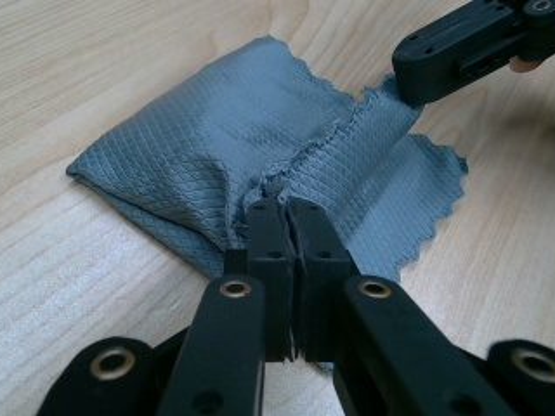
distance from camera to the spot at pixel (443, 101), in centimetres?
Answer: 21.7 centimetres.
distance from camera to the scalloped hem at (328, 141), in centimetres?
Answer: 11.8 centimetres.
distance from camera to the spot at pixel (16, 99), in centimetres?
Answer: 14.4 centimetres.
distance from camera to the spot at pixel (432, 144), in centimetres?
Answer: 18.6 centimetres.
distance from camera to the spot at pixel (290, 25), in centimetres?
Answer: 21.9 centimetres.
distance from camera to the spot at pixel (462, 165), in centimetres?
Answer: 18.1 centimetres.
